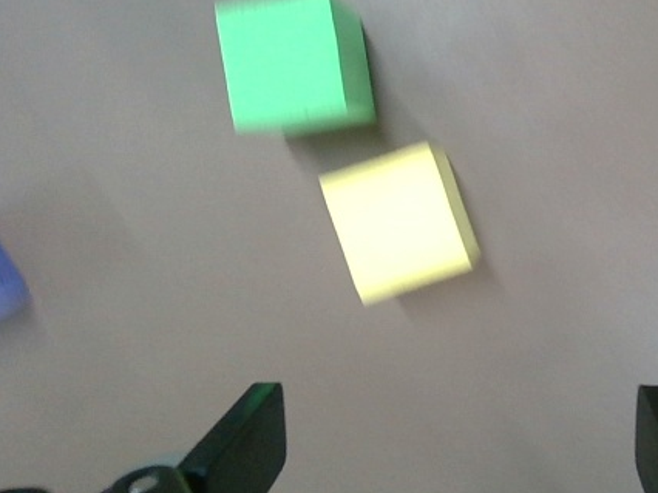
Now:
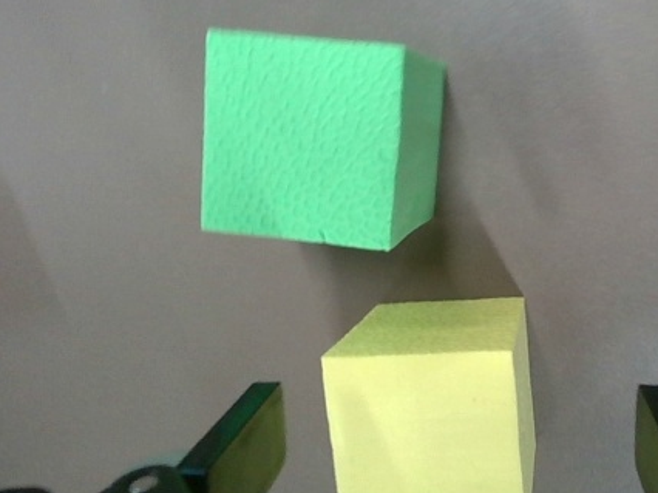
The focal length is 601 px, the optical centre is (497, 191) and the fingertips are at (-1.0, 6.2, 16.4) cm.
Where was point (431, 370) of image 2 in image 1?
[386, 170]
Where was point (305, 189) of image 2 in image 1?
[291, 86]
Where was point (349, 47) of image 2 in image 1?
[298, 2]
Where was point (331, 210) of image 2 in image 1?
[308, 96]
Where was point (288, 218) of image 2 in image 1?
[285, 104]
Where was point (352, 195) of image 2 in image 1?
[319, 84]
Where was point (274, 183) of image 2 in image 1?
[273, 87]
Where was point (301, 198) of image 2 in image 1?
[291, 91]
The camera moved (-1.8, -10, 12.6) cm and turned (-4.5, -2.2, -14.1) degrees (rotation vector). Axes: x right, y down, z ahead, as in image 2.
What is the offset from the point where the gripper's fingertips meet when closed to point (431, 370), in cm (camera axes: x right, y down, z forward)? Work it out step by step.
Match in image 1: (386, 170)
Lens distortion: small
With the camera's turn undone = (386, 170) rotated by (4.5, 2.2, 14.1) degrees = (423, 100)
Disparity in y = 100 - 370 = -270 px
Pixels from centre = 100 - 191 = -91 px
Depth = (focal length * move down - pixels from centre * move ahead) / disparity = (601 * (-10) - (-91) * 12.6) / (-270) = (-6010 - (-1146.6)) / (-270) = -4863.4 / (-270) = 18.0 cm
Right of the camera = (x - centre x) * depth / focal length = (431 - 497) * 18.0 / 601 = -2.0 cm
Down from the camera = (y - centre y) * depth / focal length = (370 - 191) * 18.0 / 601 = 5.4 cm
From the fingertips = (right, down, depth) - fingertips = (-2.0, 5.4, 18.0) - (-1.0, 6.2, 16.4) = (-1.0, -0.8, 1.6) cm
Would closing now pinch that exact spot? no
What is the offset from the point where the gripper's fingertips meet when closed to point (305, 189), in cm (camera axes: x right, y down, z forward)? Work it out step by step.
Match in image 1: (291, 86)
Lens distortion: small
With the camera's turn undone = (291, 86) rotated by (4.5, 2.2, 14.1) degrees = (350, -6)
Disparity in y = -6 - 189 = -195 px
Pixels from centre = -6 - 191 = -197 px
Depth = (focal length * move down - pixels from centre * move ahead) / disparity = (601 * (-10) - (-197) * 12.6) / (-195) = (-6010 - (-2482.2)) / (-195) = -3527.8 / (-195) = 18.1 cm
Right of the camera = (x - centre x) * depth / focal length = (305 - 497) * 18.1 / 601 = -5.8 cm
Down from the camera = (y - centre y) * depth / focal length = (189 - 191) * 18.1 / 601 = -0.1 cm
From the fingertips = (right, down, depth) - fingertips = (-5.8, -0.1, 18.1) - (-1.0, 6.2, 16.4) = (-4.8, -6.3, 1.7) cm
Would closing now pinch that exact spot? no
